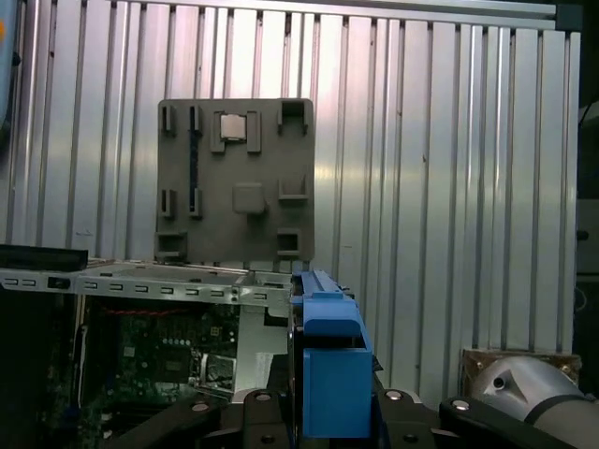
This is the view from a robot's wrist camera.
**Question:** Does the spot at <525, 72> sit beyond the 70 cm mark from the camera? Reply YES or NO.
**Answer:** NO.

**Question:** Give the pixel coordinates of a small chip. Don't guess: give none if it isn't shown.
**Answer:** <236, 127>

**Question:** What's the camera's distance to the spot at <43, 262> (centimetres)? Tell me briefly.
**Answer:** About 34.3 cm from the camera.

